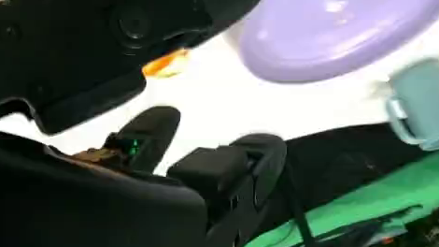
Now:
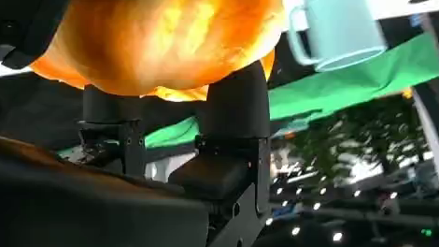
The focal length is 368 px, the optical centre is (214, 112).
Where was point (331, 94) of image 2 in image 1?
[429, 186]
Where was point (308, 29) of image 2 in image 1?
[408, 116]
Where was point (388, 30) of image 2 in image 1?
out of view
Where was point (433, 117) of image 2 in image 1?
out of view
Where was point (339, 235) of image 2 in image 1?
out of view
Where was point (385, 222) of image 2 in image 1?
out of view
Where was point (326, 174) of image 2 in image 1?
out of view
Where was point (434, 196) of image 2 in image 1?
out of view
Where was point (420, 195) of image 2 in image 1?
out of view
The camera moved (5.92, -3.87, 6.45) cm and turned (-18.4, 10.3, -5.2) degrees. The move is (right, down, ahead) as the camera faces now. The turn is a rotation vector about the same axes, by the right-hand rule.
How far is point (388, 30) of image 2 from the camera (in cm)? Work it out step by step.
Same point in image 1: out of view, so can't triangulate
Depth by eye: about 86.0 cm
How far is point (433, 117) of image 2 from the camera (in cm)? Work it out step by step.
Same point in image 1: out of view, so can't triangulate
Depth by eye: about 124.6 cm
